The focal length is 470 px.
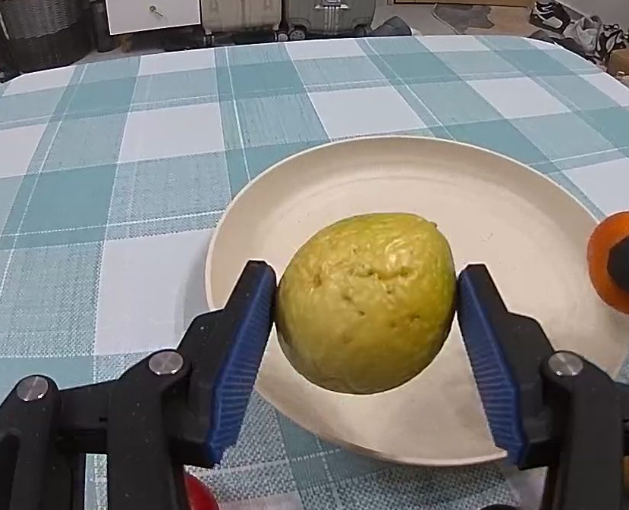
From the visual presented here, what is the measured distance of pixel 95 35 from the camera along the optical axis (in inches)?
67.97

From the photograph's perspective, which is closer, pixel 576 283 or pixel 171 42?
pixel 576 283

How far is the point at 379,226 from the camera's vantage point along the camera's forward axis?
115 millimetres

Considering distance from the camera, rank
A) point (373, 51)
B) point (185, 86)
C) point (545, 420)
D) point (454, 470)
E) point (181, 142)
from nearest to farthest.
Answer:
point (545, 420)
point (454, 470)
point (181, 142)
point (185, 86)
point (373, 51)

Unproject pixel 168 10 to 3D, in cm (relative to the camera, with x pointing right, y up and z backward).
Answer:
(-61.7, 94.5, -162.2)

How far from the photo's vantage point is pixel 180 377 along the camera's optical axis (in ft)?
0.261

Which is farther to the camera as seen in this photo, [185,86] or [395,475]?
[185,86]

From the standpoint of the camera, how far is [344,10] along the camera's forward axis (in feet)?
5.482

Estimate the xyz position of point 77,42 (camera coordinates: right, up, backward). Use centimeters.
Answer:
(-104.1, 83.5, -165.7)

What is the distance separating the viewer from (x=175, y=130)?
0.382m

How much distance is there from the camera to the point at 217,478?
0.192 meters

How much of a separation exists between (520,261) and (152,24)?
185.2cm

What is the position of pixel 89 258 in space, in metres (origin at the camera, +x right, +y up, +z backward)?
(-0.146, -0.008, -0.281)

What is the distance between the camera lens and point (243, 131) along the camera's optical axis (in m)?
0.378

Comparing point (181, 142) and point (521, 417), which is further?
point (181, 142)

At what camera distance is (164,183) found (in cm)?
33.5

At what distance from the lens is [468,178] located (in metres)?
0.310

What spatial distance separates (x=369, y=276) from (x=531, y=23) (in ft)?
8.748

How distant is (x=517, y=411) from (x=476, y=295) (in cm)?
3.5

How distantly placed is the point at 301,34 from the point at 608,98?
60.70 inches

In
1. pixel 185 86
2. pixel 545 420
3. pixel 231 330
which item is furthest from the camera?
pixel 185 86

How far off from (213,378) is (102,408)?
22 mm

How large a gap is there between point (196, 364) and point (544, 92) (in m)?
0.486
